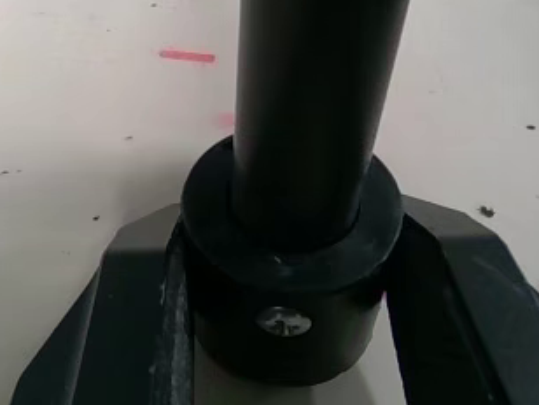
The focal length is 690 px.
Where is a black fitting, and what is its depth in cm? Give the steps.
Pixel: (282, 318)
Edge pixels: (186, 253), (380, 278)
Size in pixels = √((380 - 186)² + (278 - 253)²) = 196 px
Real size ≈ 2.3 cm
Distance = focal length · real size / size in pixels = 690 · 2.3 / 196 = 8.1 cm
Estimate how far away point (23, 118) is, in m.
0.124
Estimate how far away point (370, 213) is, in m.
0.084
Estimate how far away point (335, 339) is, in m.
0.084
